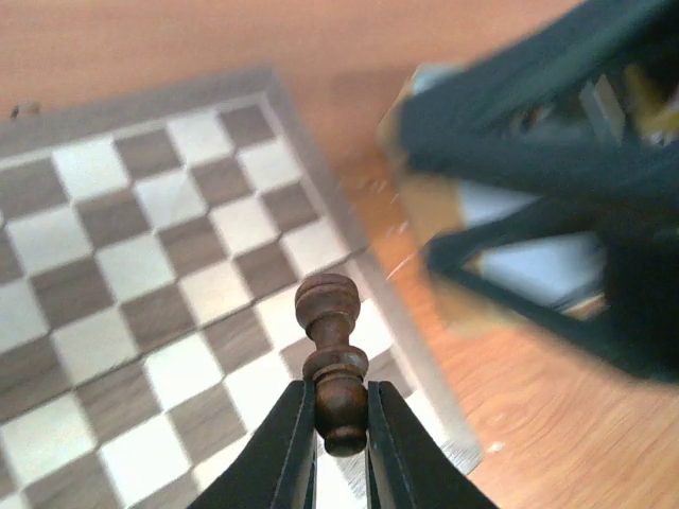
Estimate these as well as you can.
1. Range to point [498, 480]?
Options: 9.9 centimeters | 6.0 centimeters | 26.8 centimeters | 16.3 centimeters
26.8 centimeters
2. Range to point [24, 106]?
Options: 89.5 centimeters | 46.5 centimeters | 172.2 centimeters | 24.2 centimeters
24.2 centimeters
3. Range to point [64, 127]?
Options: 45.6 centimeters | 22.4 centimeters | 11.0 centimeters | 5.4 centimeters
22.4 centimeters
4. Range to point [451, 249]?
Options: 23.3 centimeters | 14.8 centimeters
14.8 centimeters
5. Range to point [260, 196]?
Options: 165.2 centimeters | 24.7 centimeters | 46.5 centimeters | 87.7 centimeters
24.7 centimeters
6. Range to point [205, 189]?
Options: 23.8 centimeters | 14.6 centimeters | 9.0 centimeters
23.8 centimeters
